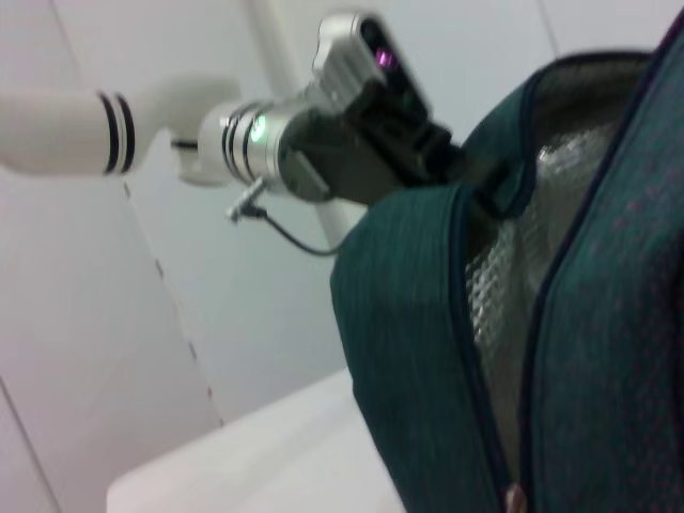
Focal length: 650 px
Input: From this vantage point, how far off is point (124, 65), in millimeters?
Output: Approx. 1313 mm.
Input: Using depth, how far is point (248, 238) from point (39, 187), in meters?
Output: Approx. 0.428 m.
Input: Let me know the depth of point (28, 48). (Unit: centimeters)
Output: Approx. 128.1 cm.
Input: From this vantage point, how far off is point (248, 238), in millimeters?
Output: Approx. 1395 mm.
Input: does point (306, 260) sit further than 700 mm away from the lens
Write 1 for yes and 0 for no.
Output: 1
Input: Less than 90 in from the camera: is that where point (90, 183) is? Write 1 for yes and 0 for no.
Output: 1
